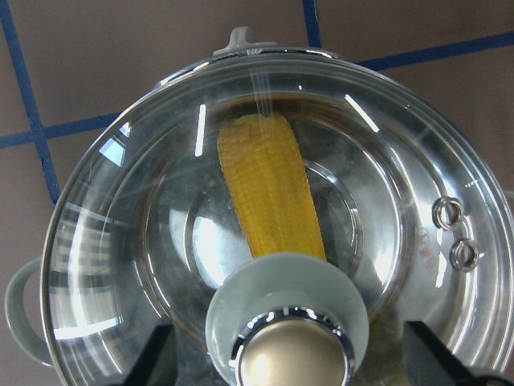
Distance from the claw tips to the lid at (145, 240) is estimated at 12.7cm.
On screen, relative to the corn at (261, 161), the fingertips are lower.
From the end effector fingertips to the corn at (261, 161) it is 10.1cm.
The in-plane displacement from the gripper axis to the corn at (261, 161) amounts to 1.1cm to the left and 7.2cm up.
